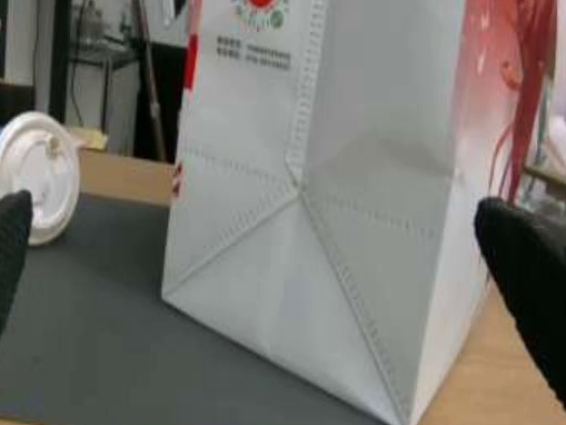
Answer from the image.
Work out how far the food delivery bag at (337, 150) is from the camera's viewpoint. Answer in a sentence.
It's 330 mm away.
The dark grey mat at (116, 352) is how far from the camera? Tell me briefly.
Close to 328 mm.
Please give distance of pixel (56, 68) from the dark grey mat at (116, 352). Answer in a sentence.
They're about 1224 mm apart.
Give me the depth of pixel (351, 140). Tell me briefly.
Close to 324 mm.
